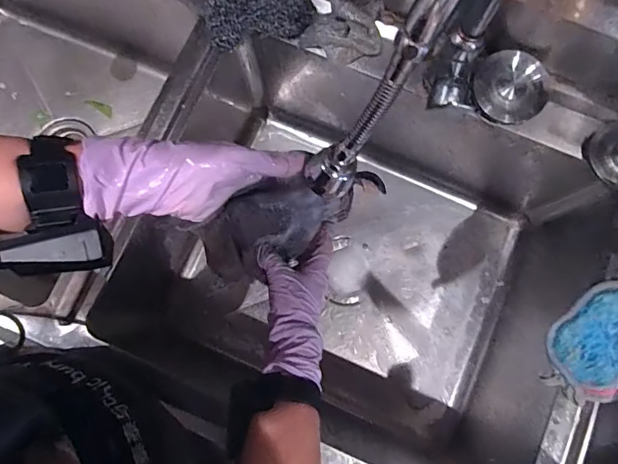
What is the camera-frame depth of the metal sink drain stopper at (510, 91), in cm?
50.2
